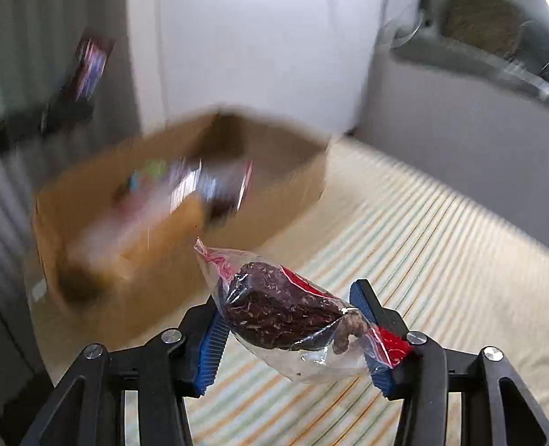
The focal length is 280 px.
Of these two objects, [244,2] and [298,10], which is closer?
[244,2]

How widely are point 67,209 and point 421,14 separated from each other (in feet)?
3.771

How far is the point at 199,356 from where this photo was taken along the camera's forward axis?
0.231 ft

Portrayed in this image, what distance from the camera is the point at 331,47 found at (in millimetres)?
490

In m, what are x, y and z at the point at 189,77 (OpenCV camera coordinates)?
(-0.116, -0.192, 0.318)

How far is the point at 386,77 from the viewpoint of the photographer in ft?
2.094

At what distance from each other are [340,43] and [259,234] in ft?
1.688

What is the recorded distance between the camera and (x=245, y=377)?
0.148 metres

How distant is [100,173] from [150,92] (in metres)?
0.120

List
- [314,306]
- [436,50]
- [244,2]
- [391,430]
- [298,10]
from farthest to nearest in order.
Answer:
[436,50] → [298,10] → [244,2] → [391,430] → [314,306]

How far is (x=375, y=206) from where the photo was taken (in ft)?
0.894

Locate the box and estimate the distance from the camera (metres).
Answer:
(285,209), 0.242 metres

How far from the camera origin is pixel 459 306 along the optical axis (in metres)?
0.180

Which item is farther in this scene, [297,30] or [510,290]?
[297,30]

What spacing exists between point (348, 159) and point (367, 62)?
0.476 m

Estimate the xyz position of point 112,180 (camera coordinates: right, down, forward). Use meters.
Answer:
(-0.177, -0.044, 0.260)

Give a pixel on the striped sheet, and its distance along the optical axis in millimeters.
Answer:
(445, 267), 211 millimeters

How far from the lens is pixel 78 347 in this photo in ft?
0.483

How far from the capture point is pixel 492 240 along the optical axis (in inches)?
9.15
